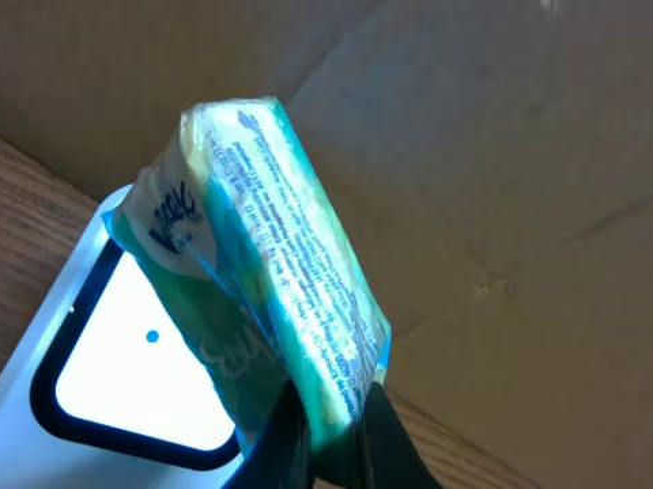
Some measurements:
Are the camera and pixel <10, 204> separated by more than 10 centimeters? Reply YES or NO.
YES.
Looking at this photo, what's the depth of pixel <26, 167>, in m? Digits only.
0.232
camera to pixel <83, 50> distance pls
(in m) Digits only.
0.211
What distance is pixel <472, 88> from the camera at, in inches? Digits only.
7.1
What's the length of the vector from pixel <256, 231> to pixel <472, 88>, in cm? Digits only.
14.0
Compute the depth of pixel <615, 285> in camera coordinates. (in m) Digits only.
0.232
